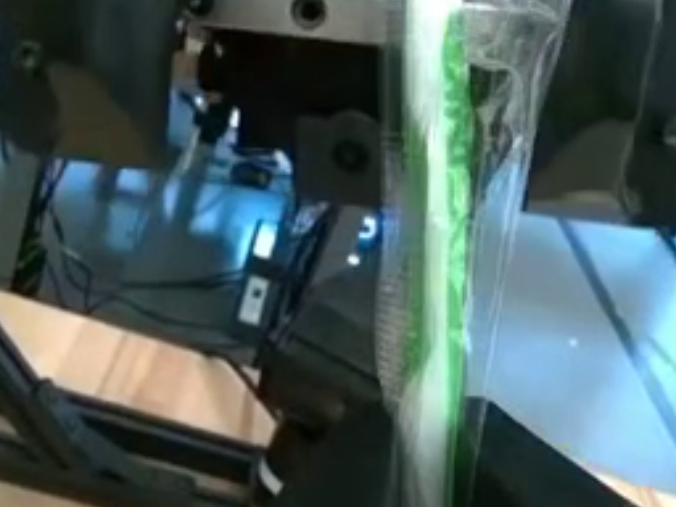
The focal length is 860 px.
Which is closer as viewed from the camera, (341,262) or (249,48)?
(249,48)

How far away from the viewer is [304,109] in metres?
0.167

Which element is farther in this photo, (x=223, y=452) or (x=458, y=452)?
(x=223, y=452)

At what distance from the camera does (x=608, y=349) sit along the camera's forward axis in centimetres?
292.5

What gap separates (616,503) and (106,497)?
1.513 feet

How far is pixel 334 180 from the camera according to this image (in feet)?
0.521

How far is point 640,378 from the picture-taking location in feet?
9.190

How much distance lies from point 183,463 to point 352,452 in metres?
0.470

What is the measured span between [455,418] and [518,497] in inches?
0.76

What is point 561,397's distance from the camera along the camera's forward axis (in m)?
2.520

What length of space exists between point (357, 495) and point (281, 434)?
1.426ft

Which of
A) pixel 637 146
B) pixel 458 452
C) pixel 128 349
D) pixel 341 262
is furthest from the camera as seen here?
pixel 128 349

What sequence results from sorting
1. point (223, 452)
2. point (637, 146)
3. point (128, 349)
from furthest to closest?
point (128, 349), point (223, 452), point (637, 146)

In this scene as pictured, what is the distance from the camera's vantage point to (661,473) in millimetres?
2338

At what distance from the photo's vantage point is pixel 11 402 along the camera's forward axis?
46.0 centimetres

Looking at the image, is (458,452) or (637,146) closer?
(458,452)

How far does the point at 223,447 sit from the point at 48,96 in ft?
1.394

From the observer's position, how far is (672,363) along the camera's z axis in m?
2.989

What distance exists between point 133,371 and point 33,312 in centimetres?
8.7

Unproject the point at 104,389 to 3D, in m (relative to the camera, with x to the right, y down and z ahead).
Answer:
(-0.156, 0.091, 0.576)

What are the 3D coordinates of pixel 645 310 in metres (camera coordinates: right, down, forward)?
(1.205, 0.223, 3.349)

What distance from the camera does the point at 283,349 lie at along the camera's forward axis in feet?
1.515

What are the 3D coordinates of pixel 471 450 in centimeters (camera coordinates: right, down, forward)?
(1.4, 2.1, 9.0)
